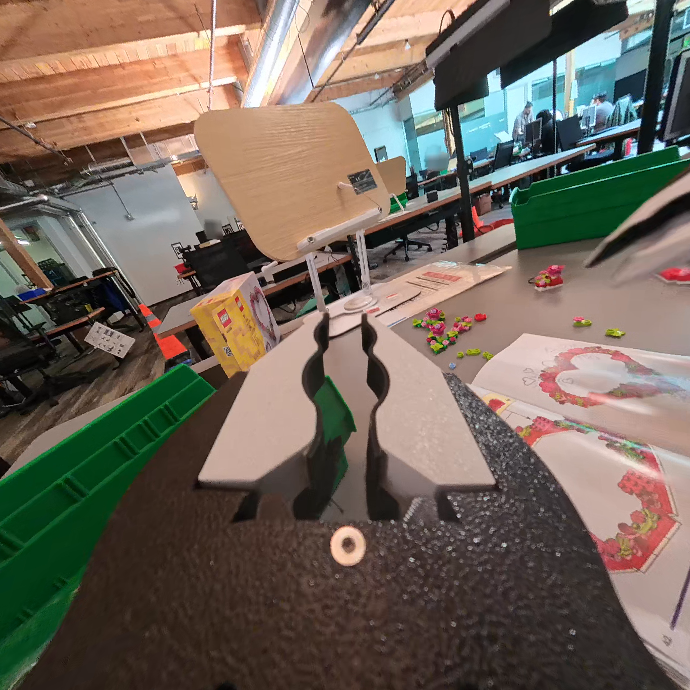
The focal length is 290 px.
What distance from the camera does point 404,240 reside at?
164.14 inches

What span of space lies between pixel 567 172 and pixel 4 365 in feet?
23.212

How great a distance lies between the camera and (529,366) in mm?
298

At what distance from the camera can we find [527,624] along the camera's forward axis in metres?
0.042

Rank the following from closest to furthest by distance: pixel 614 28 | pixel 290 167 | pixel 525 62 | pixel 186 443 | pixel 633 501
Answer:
pixel 186 443, pixel 633 501, pixel 290 167, pixel 525 62, pixel 614 28

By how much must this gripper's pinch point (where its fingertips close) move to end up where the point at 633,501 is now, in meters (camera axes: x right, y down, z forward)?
(0.166, 0.106, 0.015)

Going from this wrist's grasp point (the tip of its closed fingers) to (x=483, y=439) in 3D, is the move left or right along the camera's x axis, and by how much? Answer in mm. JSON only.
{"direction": "right", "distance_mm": 35}

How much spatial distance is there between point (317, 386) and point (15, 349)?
4.401 m

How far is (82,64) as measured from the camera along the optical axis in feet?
12.301

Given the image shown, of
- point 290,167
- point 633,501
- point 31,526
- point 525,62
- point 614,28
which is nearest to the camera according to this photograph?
point 633,501

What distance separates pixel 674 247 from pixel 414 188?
3945 mm

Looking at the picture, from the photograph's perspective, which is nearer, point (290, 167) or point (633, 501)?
point (633, 501)

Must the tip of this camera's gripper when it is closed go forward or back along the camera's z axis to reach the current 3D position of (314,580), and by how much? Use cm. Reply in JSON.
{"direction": "back", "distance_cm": 10.7}

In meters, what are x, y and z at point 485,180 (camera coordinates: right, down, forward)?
(1.124, -1.316, 2.313)

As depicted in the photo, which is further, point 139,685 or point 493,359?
point 493,359

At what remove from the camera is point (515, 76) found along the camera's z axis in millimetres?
658

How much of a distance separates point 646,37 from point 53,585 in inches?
313.91

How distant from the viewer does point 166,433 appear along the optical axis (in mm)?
309

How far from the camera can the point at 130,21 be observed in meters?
3.046

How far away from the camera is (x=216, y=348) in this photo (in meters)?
0.419

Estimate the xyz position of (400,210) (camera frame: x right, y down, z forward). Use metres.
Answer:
(0.395, -0.962, 2.075)

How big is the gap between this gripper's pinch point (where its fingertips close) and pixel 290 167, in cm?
45.0

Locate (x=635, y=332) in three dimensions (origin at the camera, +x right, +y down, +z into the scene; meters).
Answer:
(0.306, -0.013, 0.305)

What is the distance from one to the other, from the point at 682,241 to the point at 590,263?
0.214 ft

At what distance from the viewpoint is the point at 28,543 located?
226 millimetres

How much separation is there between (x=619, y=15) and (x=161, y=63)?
586.8 cm

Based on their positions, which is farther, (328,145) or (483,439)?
(328,145)
